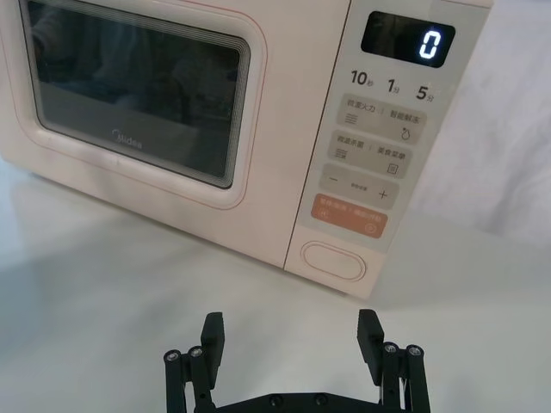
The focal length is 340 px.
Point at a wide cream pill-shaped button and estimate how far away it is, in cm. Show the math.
Pixel: (333, 259)
Endpoints: (302, 250), (364, 272)
Apparent size = √((364 − 302)² + (272 − 250)²) = 66 px
Actual size ≈ 5.7 cm
Distance from the camera = focal length × actual size / apparent size = 340 × 5.7 / 66 = 29.4 cm
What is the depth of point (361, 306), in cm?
31.4
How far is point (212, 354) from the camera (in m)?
0.15
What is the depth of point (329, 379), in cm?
24.1
